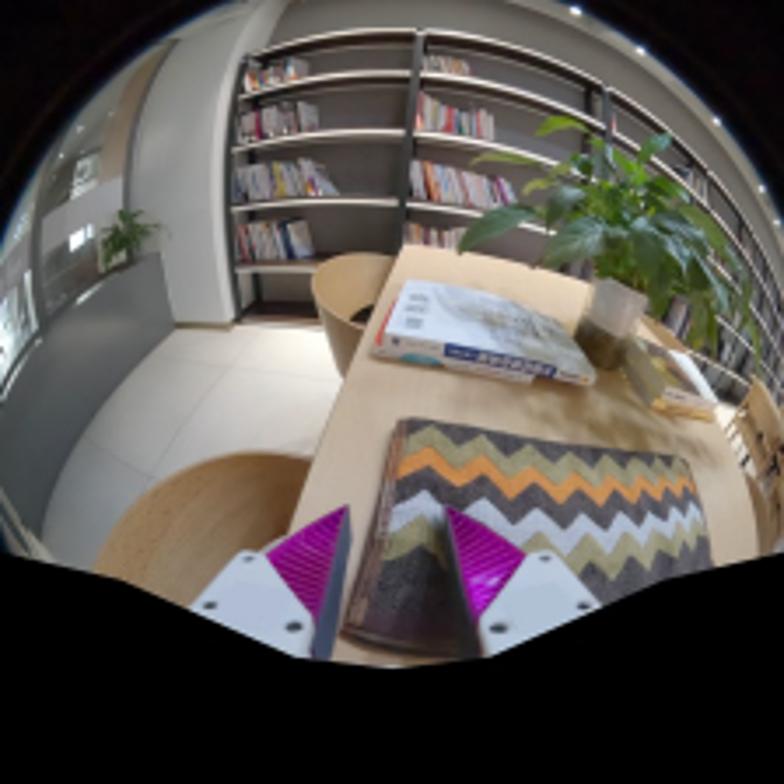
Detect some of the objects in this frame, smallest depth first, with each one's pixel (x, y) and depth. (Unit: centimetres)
1. zigzag patterned placemat: [624, 523]; 17.5 cm
2. wooden chair: [187, 526]; 23.0 cm
3. thick white book: [474, 330]; 34.9 cm
4. wooden chair: [344, 285]; 76.0 cm
5. thick white book: [299, 232]; 163.3 cm

